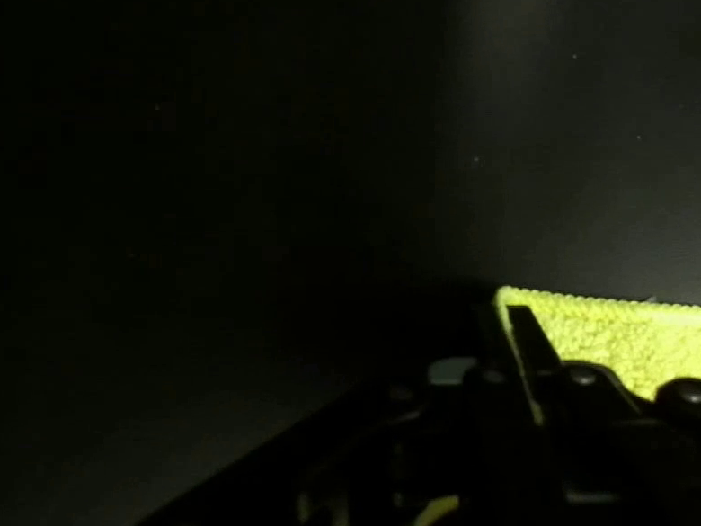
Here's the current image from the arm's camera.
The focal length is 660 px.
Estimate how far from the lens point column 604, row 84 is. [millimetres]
178

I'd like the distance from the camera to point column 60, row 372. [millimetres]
182

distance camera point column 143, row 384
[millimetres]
182

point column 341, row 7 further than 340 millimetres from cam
no

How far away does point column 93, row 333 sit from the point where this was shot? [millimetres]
182

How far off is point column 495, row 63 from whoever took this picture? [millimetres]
178

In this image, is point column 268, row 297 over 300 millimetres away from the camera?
no

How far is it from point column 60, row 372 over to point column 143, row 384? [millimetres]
22

